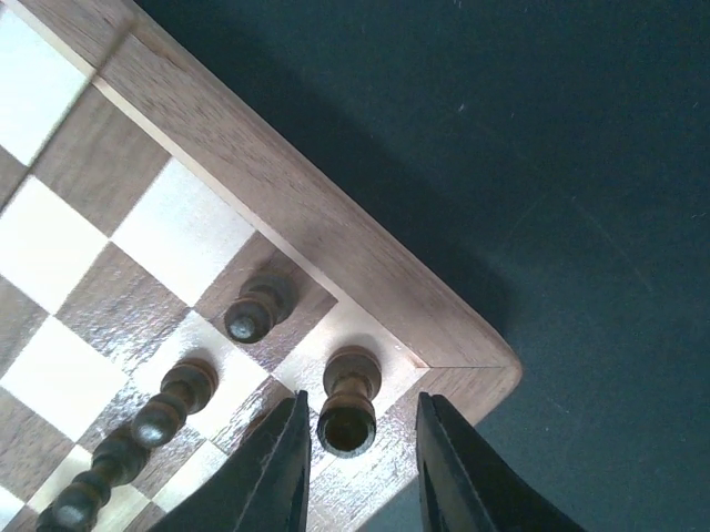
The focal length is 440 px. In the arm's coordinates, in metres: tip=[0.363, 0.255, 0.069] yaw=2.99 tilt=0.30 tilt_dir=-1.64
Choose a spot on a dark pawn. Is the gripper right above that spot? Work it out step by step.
Dark pawn: pixel (189, 387)
Going straight down, the gripper lands at: (363, 411)
Gap right in the image ≈ -0.047 m
Gap up in the image ≈ -0.002 m
Image right, in the arm's axes = (cos(yaw), sin(yaw)) = (cos(2.99), sin(2.99)) = (-0.989, 0.151)
Image up, in the arm's axes = (-sin(yaw), cos(yaw)) = (-0.151, -0.989)
Move = gap right · image right + gap up · image up = -0.047 · (-0.989, 0.151) + (-0.002) · (-0.151, -0.989) = (0.047, -0.005) m
Target = tip + move = (0.363, 0.255) + (0.047, -0.005) = (0.410, 0.250) m
Distance to move = √(0.047² + (-0.005)²) = 0.047 m
Lined up (within 0.02 m)? 0.047 ≥ 0.02, so no
